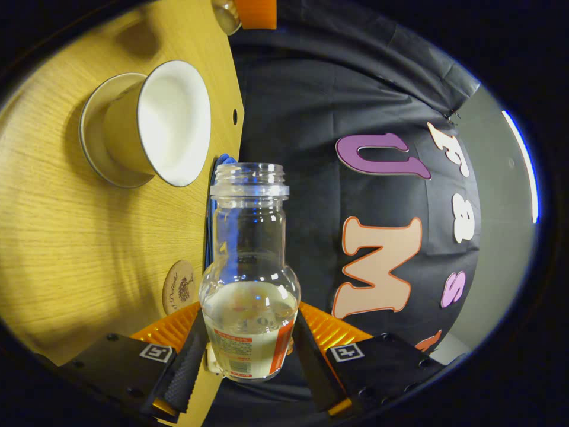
Camera distance of the point at (275, 255)?
Answer:
92 mm
If I'm looking through this camera, how far away is the point at (250, 207)?
Answer:
84 mm
I want to know how far the point at (361, 201) is from the camera.
Answer:
534 mm
Can you tell if the point at (313, 160) is closer to the camera than the point at (220, 289)?
Answer:
nope
